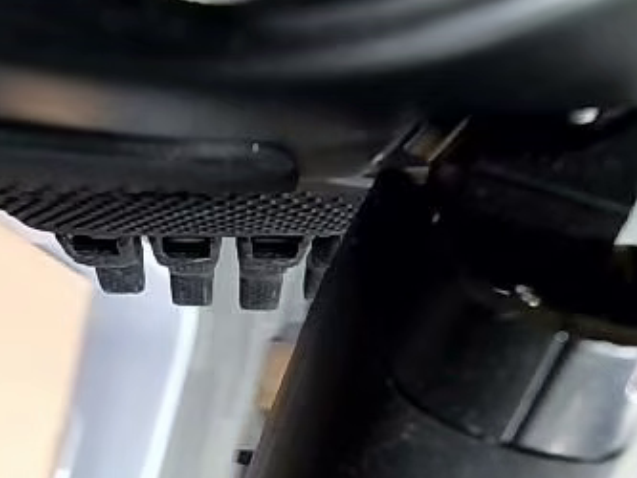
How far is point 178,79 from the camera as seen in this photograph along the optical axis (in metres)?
0.053

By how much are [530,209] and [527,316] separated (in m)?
0.011

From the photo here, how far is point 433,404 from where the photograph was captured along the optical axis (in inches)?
2.56

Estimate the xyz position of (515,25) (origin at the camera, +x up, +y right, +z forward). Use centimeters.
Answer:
(1.6, 1.5, 5.1)

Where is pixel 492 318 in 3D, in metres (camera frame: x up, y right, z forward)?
(-0.008, 0.017, 0.060)

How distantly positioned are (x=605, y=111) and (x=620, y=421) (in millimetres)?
32

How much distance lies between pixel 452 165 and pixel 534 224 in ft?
0.034

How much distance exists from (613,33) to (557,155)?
0.012 metres

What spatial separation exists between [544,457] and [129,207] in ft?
0.220

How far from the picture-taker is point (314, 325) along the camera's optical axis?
0.076 meters

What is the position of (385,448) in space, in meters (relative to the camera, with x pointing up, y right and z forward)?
(-0.026, 0.008, 0.070)

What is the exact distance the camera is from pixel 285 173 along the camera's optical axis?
6.3cm

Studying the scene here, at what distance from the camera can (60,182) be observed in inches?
2.55

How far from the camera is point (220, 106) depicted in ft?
0.181

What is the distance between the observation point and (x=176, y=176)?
0.208ft

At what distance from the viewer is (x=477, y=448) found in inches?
2.62

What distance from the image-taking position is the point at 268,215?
0.090 metres
